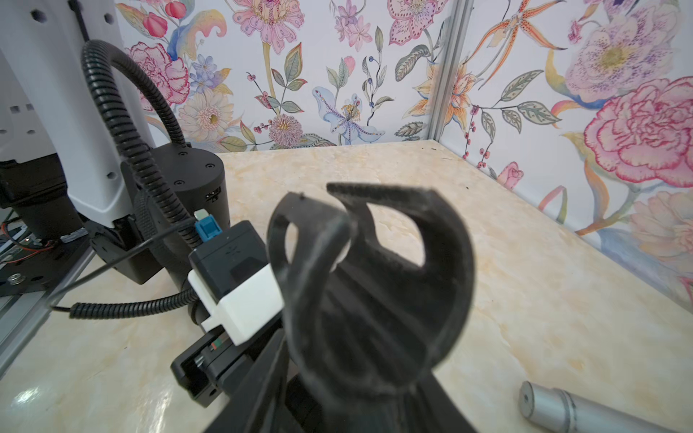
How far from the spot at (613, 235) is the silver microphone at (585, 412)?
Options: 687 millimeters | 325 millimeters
325 millimeters
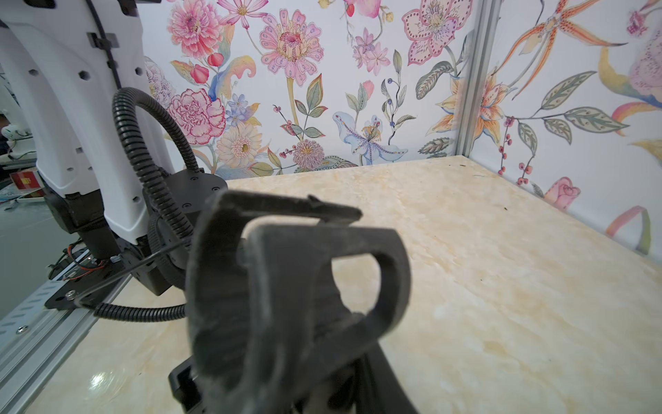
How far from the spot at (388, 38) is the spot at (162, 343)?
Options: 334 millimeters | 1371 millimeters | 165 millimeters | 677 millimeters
677 millimeters
